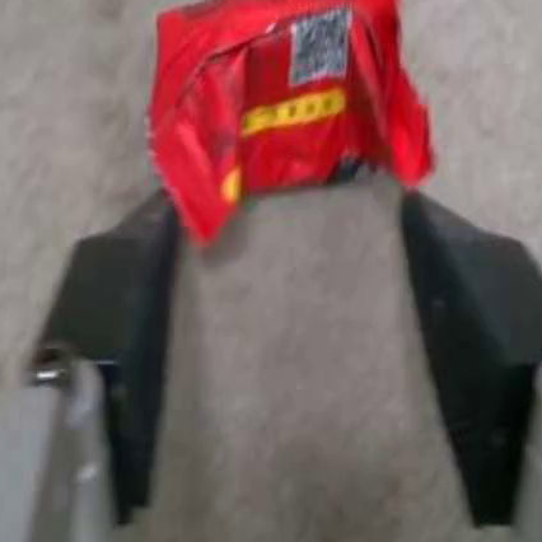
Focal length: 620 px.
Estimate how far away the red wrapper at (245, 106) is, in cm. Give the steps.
Real size ~ 5.2 cm
Opposite edges: (148, 124), (408, 78)
Apparent size = sqrt((408 - 148)**2 + (124 - 78)**2) = 264 px
Depth = focal length * real size / apparent size = 620 * 5.2 / 264 = 12.2 cm
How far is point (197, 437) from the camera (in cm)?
12.5
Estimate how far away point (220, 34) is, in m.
0.116
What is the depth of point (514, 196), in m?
0.151
